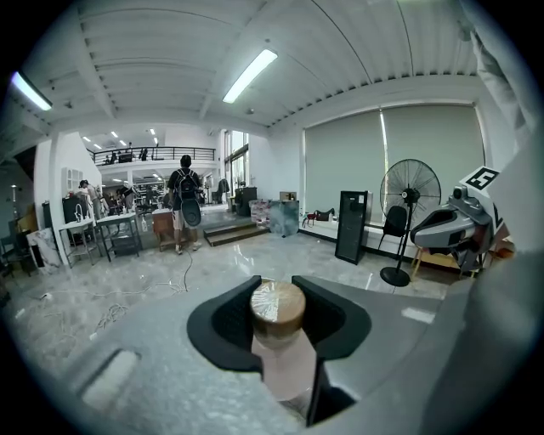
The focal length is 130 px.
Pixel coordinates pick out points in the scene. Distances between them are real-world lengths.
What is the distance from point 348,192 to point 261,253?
1.625 m

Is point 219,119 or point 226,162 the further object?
point 226,162

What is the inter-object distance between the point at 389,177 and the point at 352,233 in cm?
117.6

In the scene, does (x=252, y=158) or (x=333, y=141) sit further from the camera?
(x=252, y=158)

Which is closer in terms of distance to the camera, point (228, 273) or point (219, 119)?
point (228, 273)

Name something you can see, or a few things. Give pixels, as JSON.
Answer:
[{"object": "container", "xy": [277, 340]}]

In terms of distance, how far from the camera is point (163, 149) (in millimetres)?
5088

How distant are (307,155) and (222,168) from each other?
5235mm

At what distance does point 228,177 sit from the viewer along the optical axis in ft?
20.444

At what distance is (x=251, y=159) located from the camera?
407.7cm

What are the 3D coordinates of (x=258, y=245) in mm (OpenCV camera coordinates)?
(-280, 562, 2415)

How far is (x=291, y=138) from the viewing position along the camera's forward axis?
9.134 ft

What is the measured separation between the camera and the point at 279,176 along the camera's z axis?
129.13 inches

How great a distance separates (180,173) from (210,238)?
53.22 inches

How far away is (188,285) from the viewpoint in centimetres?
123.6

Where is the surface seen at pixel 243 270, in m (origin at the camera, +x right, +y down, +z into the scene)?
(-0.400, 0.734, 1.617)

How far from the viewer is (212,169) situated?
281.29 inches

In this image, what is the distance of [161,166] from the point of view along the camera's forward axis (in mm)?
5222
